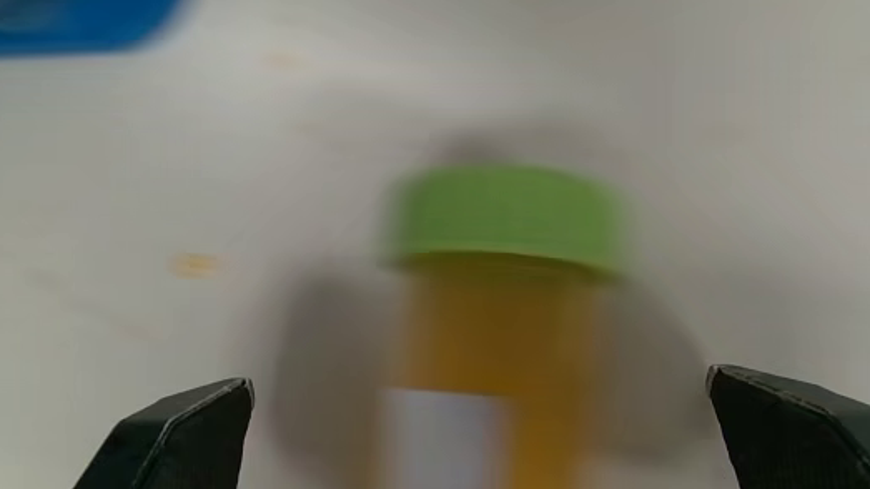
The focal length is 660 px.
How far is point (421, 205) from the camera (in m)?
0.094
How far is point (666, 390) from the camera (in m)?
0.105
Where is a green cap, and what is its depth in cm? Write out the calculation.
Pixel: (534, 212)
Endpoints: (504, 253), (510, 165)
Size in pixels = √((510 − 504)² + (253 − 165)²) = 88 px
Physical size ≈ 1.2 cm
Distance from the camera = focal length × physical size / size in pixels = 660 × 1.2 / 88 = 9.0 cm
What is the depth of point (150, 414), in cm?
7.7
